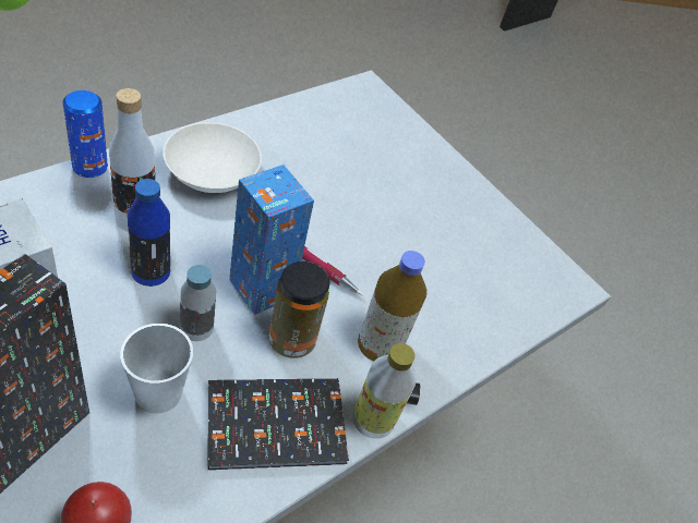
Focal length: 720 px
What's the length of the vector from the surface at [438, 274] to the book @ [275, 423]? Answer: approx 37.6 cm
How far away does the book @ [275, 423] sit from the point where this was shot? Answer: It's 91.1 cm away.
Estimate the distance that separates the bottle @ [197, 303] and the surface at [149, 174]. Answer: It's about 21.6 cm.
